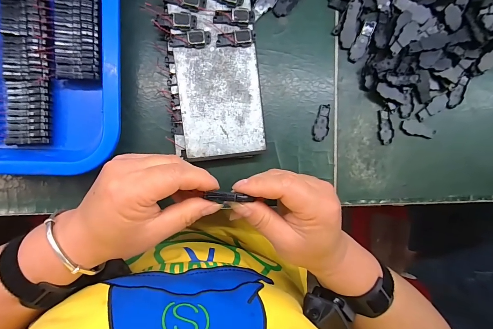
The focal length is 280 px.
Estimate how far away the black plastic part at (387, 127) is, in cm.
30.2
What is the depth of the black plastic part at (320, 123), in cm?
29.6
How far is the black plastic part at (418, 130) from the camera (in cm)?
30.5
